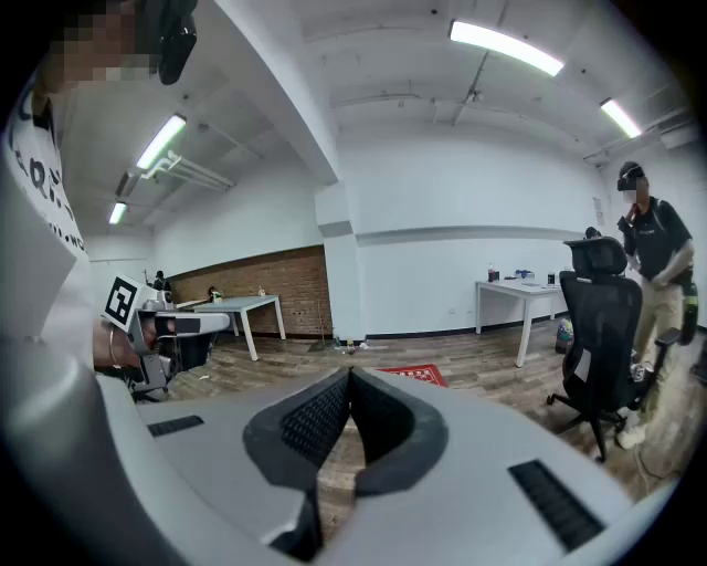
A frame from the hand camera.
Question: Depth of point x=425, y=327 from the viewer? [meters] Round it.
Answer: about 2.19 m

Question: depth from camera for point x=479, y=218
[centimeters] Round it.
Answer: about 177 cm

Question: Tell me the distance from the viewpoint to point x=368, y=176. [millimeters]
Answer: about 1947 mm

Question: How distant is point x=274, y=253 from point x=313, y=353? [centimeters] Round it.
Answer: about 162 cm

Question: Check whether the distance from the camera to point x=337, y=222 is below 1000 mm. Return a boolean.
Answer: false

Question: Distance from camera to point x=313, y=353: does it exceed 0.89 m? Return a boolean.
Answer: true

